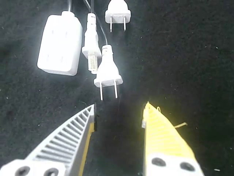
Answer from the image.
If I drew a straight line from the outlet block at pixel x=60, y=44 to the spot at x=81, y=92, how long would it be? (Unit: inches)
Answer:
1.8 inches
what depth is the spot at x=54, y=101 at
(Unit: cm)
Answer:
14.9 centimetres
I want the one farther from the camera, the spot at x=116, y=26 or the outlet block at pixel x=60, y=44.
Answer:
The spot at x=116, y=26
